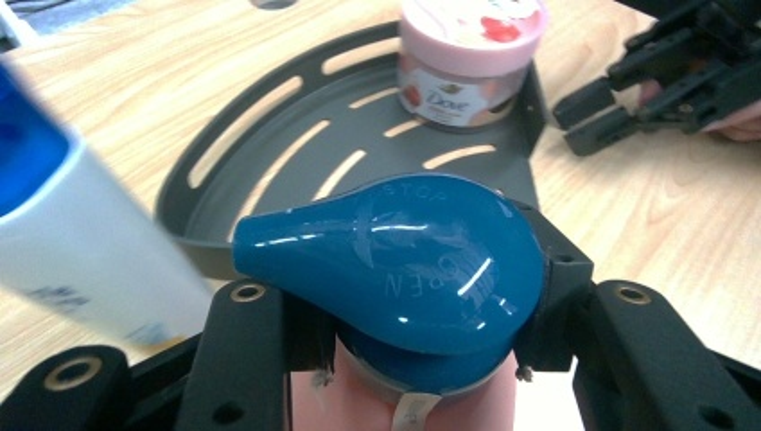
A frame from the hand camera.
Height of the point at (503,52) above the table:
6.9 centimeters.
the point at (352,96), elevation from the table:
0.0 centimeters.
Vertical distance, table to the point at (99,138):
0.0 centimeters.
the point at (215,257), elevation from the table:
2.6 centimeters.
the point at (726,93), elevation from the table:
7.1 centimeters.
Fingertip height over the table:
11.1 centimeters.
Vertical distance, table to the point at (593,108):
2.4 centimeters.
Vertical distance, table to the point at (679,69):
5.3 centimeters.
